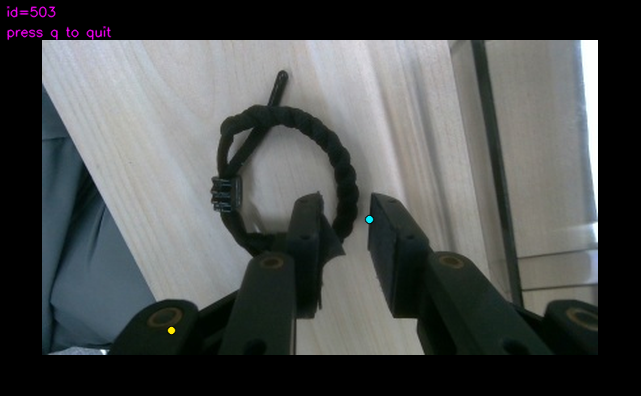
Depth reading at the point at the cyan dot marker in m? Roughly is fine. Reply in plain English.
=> Estimated at 0.11 meters.
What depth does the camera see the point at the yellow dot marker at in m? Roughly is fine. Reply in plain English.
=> The camera is 0.05 meters from the point at the yellow dot marker.
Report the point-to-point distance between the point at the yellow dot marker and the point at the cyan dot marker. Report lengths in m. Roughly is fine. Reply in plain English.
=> Straight line: 0.08 meters.
